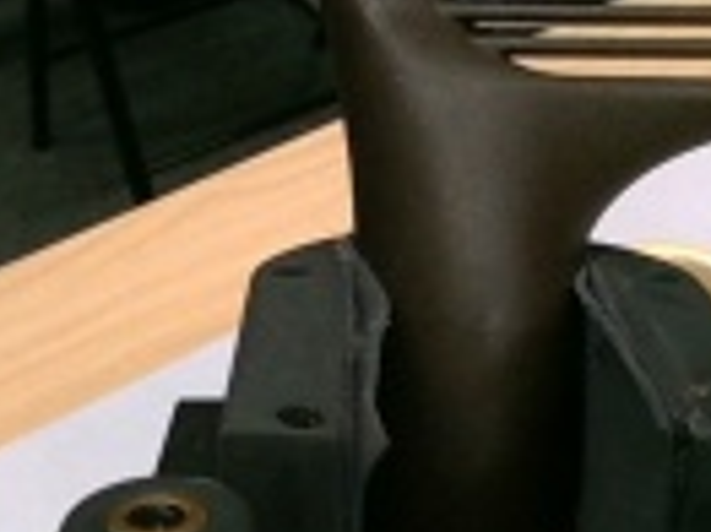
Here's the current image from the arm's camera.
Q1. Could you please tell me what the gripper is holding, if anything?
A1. The gripper has a smooth, dark brown object with a rounded handle-like part between its jaws.

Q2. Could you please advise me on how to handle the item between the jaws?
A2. Please grip it firmly but gently by its smooth, thick part, and keep its thin parallel bars from catching on anything.

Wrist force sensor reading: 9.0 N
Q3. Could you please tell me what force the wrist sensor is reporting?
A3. 9.0 N

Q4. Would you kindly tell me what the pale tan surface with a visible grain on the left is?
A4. It appears to be a light wood or wood-look tabletop.

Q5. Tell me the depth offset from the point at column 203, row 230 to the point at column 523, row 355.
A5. -0.324 meters

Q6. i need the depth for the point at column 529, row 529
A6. 0.100 meters

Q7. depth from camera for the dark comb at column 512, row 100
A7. 0.101 meters

